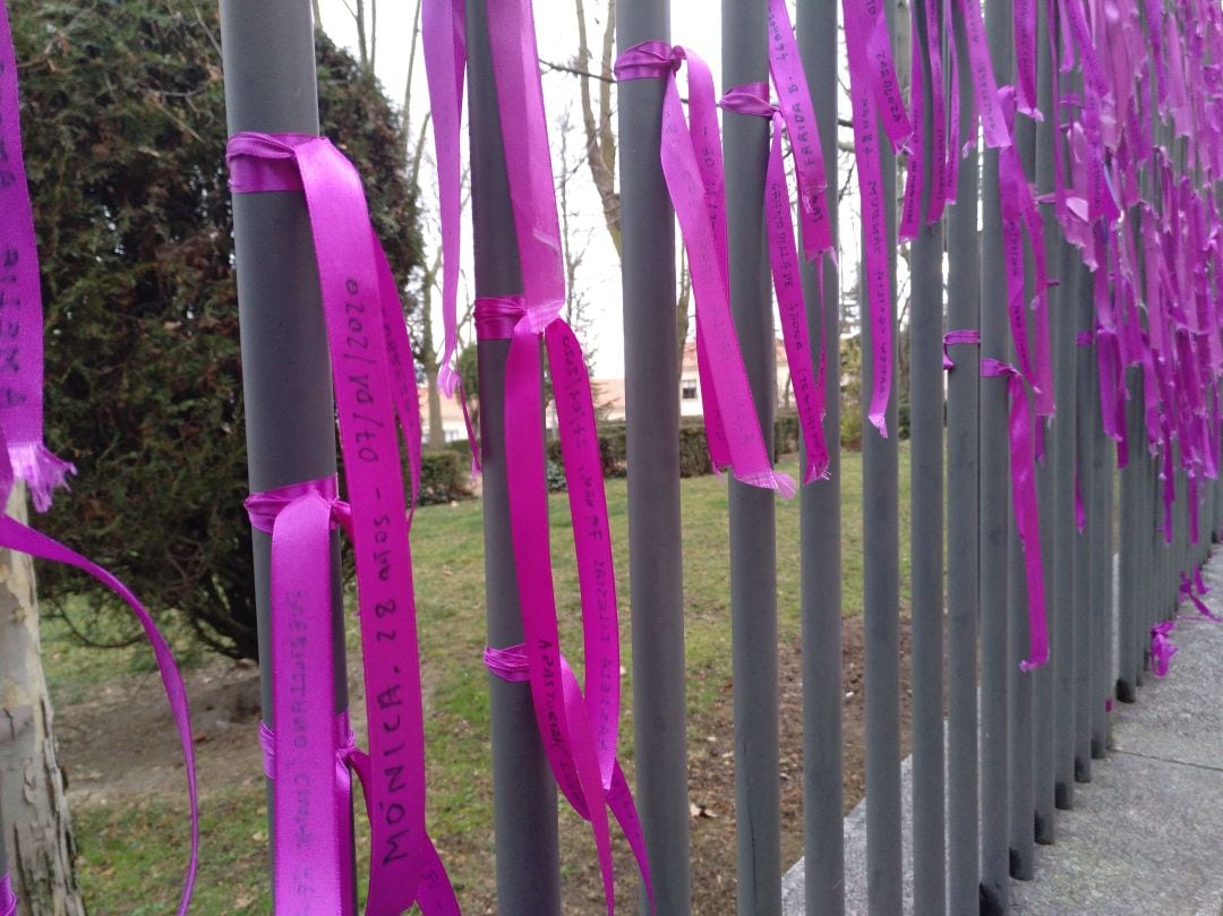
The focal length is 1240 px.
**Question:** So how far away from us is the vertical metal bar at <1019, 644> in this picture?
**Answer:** 183.4 centimetres

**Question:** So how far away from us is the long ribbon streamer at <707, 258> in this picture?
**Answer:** 101.8 centimetres

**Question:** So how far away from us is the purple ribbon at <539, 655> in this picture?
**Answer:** 92.6 centimetres

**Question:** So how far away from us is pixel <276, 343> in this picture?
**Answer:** 84.8 centimetres

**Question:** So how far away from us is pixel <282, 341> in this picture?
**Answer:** 84.8 centimetres

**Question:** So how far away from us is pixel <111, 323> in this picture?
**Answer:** 269.2 centimetres

